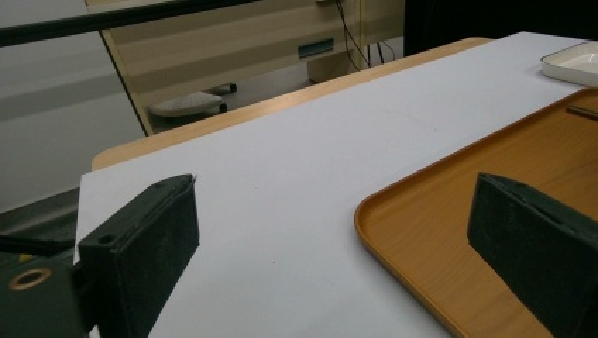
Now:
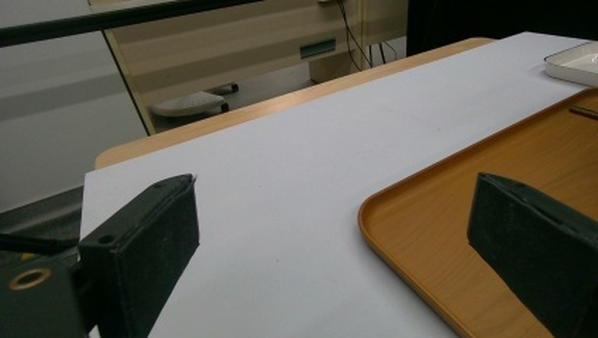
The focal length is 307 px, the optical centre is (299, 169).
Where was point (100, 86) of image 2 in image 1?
[98, 87]
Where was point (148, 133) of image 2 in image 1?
[146, 133]
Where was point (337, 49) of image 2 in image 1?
[335, 49]
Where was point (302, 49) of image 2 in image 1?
[300, 49]
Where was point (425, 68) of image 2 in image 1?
[422, 68]
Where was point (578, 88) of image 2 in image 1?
[575, 87]
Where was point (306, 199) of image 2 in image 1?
[304, 200]
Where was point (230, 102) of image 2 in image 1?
[229, 102]
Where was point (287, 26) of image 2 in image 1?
[285, 26]
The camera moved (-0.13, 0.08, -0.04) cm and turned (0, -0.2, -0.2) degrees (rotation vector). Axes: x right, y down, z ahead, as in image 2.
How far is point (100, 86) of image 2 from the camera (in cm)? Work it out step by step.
Match in image 1: (98, 87)
Lens distortion: small
Without the rotation = (98, 87) rotated by (0, 0.2, 0.2) degrees = (100, 86)
Disparity in x = 100 − 100 = 0 px, too small to triangulate
Depth ≈ 113.9 cm
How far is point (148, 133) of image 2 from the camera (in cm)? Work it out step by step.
Match in image 1: (146, 133)
Lens distortion: small
Without the rotation = (146, 133) rotated by (0, 0.2, 0.2) degrees = (147, 133)
Disparity in x = 147 − 148 = -1 px, too small to triangulate
Depth ≈ 131.1 cm
